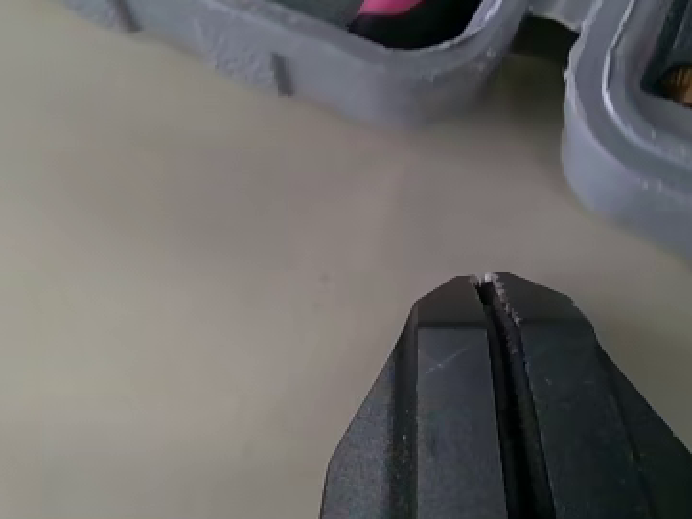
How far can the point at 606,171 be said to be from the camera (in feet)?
0.30

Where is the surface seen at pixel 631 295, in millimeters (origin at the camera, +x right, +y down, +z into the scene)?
(41, 5, 107)

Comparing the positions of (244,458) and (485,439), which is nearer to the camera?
(485,439)

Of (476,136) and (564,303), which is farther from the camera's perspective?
(476,136)

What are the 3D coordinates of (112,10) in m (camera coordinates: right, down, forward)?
(-0.034, -0.036, 0.112)

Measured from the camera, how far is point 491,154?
11.5 cm

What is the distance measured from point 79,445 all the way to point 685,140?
8.8 cm

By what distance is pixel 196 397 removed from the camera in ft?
0.35

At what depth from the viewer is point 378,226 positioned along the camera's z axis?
0.11 m

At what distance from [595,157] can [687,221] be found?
14mm

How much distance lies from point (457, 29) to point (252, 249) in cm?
4.3

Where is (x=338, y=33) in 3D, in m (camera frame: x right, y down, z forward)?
(-0.001, -0.029, 0.097)

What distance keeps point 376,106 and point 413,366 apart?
1.71 inches

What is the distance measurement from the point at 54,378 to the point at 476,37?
0.241 ft

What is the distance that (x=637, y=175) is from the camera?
0.09 m

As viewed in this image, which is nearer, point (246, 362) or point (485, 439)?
point (485, 439)

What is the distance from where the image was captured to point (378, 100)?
10.2 centimetres

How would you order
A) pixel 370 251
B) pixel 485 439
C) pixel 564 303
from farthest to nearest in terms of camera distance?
pixel 370 251 → pixel 564 303 → pixel 485 439

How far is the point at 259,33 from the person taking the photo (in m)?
0.10

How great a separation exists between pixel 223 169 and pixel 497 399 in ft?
0.20

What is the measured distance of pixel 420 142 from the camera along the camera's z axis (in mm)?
116

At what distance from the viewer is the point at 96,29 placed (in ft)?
0.41

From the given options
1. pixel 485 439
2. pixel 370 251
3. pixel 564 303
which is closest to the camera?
pixel 485 439
